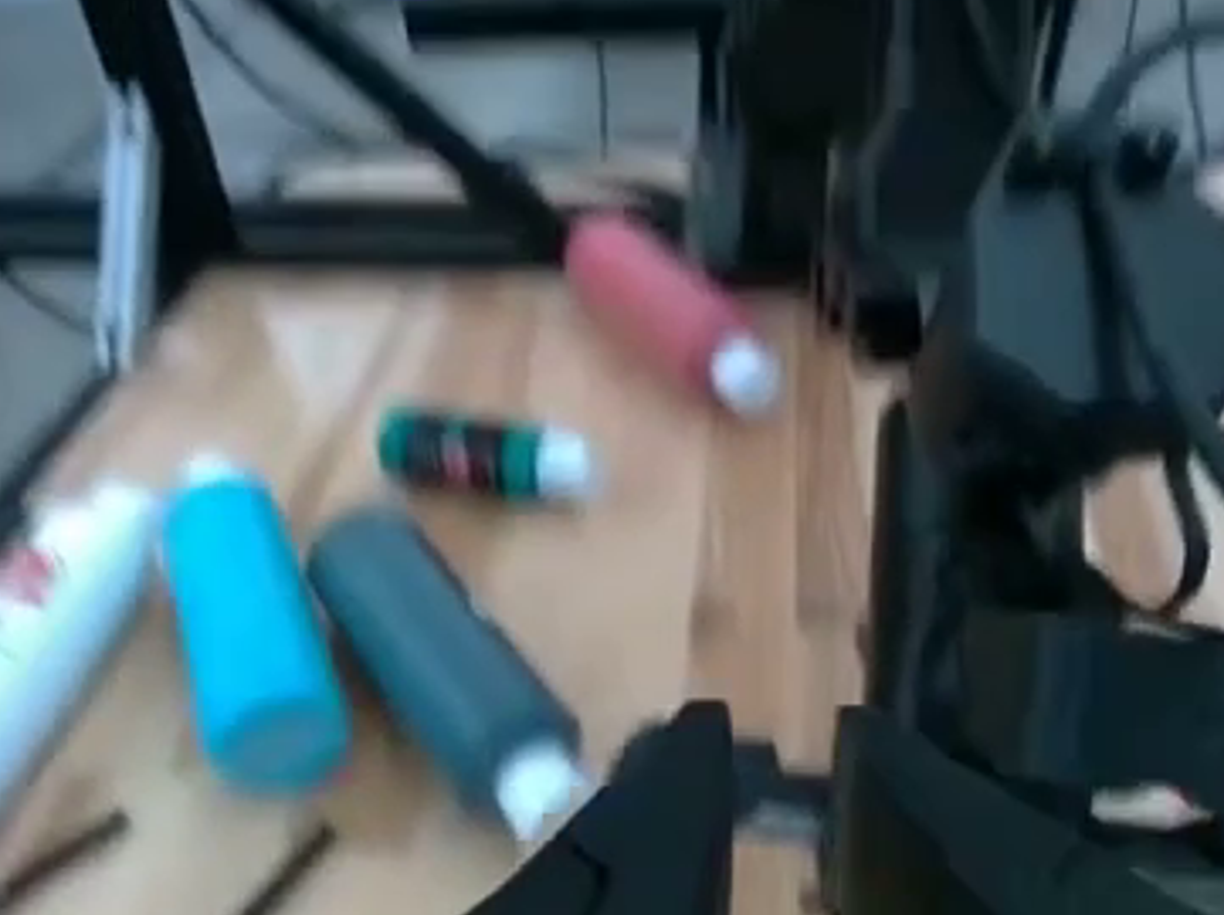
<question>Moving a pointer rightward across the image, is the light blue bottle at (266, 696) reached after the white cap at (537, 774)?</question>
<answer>no</answer>
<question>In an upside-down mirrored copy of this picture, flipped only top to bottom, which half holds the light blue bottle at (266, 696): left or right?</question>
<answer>left</answer>
